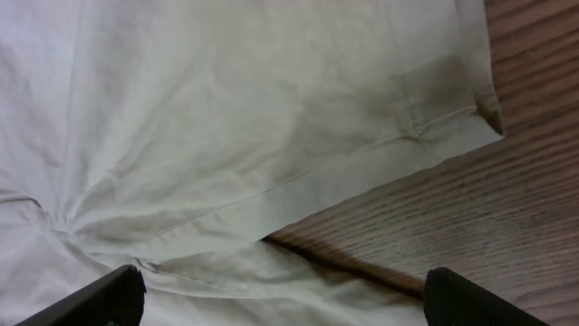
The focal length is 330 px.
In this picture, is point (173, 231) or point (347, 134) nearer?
point (347, 134)

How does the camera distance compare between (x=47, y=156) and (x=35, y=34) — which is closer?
(x=35, y=34)

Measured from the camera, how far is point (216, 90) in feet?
0.638

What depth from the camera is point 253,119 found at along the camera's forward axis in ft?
0.637

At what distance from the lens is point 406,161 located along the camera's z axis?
0.176 m

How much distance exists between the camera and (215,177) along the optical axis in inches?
8.47

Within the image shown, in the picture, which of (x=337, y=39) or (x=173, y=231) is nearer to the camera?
(x=337, y=39)

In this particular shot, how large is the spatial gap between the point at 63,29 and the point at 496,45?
25.4 cm

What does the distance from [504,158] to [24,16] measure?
308mm

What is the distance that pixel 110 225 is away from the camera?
260mm

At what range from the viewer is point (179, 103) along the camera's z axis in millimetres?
205

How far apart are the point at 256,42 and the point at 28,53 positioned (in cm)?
17.4

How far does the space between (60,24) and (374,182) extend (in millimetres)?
225

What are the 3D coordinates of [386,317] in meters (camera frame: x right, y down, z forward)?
(0.063, 0.101, 0.212)

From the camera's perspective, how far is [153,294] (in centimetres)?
27.2

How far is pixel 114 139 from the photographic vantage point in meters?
0.230

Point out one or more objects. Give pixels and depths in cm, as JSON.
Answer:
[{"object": "hem", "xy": [367, 176], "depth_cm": 18.6}]

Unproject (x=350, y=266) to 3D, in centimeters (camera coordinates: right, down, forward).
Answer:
(3.9, 6.5, 20.7)
